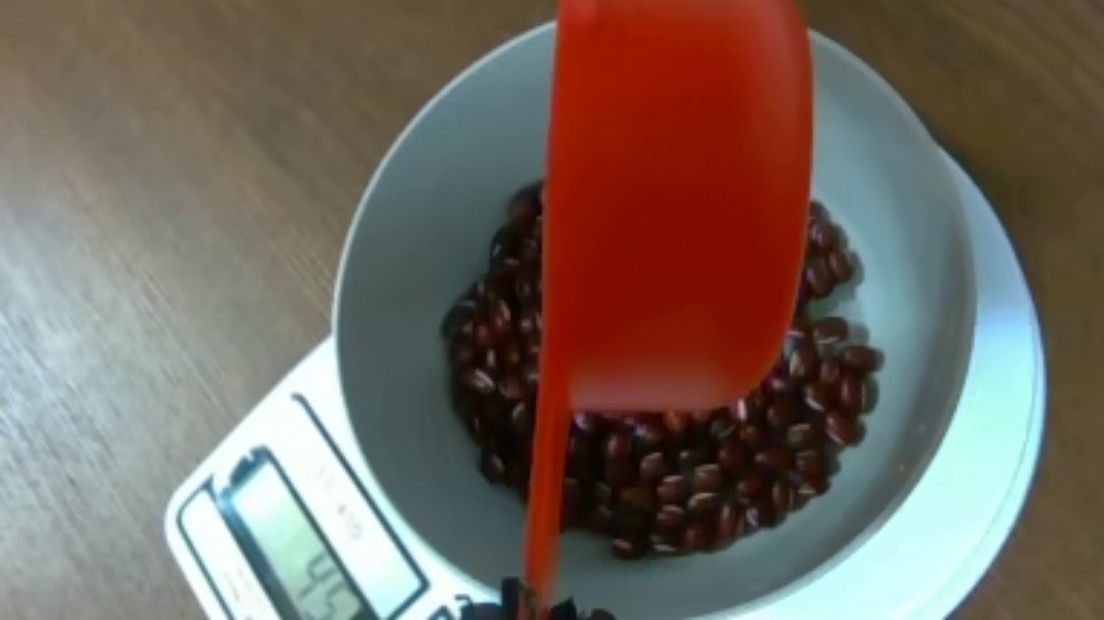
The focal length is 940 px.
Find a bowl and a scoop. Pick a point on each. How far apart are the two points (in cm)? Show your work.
Bowl: pixel (465, 157), depth: about 20.6 cm
Scoop: pixel (684, 79), depth: about 9.4 cm
Difference across the image: about 3.5 cm
Depth difference = 20.6 - 9.4 = 11.2 cm
Straight-line distance = sqrt(difference across the image^2 + depth difference^2) = sqrt(3.5^2 + 11.2^2) = 11.7 cm
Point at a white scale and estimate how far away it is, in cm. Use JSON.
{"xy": [324, 589], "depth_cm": 24.7}
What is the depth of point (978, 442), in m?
0.192
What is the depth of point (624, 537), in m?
0.202
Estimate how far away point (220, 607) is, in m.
0.259
